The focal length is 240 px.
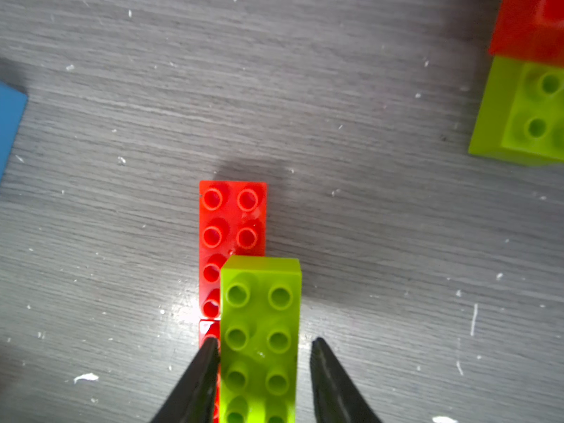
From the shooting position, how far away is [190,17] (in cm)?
11.9

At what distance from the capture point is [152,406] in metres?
0.138

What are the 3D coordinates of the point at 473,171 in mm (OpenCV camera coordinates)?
(95, -18, 123)

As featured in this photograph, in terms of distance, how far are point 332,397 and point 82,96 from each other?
17.3cm

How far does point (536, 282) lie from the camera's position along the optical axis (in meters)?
0.128

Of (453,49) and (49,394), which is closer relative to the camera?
(453,49)

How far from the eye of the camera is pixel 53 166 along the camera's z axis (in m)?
0.127

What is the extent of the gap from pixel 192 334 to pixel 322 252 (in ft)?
0.284

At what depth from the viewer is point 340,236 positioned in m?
0.127

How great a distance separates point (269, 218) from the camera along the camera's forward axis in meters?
0.127

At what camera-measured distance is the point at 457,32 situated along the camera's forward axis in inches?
4.64

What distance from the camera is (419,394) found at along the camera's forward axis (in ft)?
0.440

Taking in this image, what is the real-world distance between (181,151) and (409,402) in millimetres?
179

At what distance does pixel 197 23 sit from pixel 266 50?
3.7 centimetres

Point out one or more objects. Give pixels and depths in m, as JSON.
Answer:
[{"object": "lime brick", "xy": [259, 330], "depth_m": 0.079}]

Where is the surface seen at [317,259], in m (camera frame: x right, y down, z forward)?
(0.019, 0.024, 0.129)
